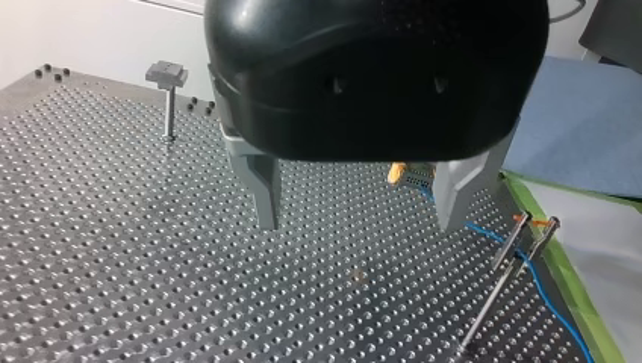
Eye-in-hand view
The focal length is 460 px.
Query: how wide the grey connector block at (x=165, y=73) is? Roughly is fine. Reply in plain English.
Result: Best guess: 4 cm.
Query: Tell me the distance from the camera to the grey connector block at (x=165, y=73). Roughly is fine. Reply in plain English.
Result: 57 cm, roughly.
